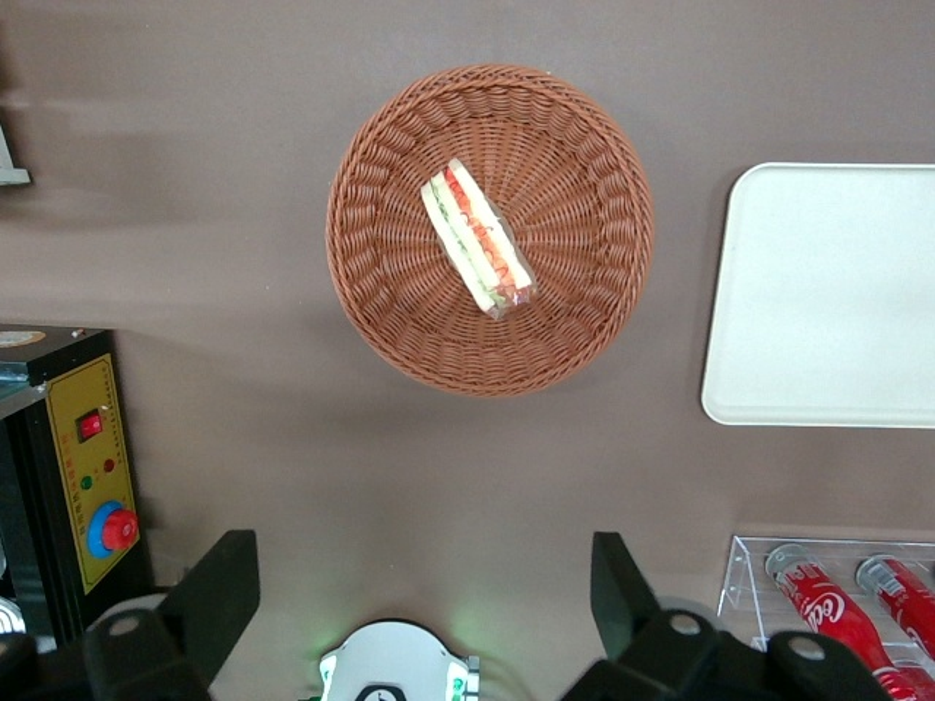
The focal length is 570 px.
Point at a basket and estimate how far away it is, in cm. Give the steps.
Position in the image: (544, 152)
Edge pixels: (490, 64), (490, 395)
Size in the image = 395 − 64 = 331 px
True size ≈ 29.0 cm
Depth = focal length × true size / size in the image = 570 × 29.0 / 331 = 49.9 cm
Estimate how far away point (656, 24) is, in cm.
49.9
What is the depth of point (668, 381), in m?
0.60
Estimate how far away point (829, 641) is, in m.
0.10
